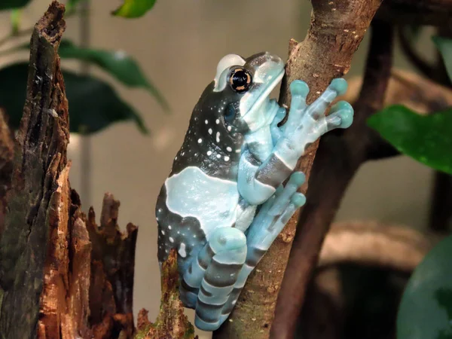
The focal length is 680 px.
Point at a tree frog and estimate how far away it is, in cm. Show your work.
Pixel: (237, 178)
Edge pixels: (196, 325), (282, 63)
Size in the image = √((282 - 196)² + (325 - 63)²) = 276 px
Physical size ≈ 6.5 cm
Depth = focal length · physical size / size in the image = 680 · 6.5 / 276 = 16.0 cm
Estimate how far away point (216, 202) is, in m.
0.161
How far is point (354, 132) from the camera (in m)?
0.221
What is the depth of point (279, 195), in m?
0.158
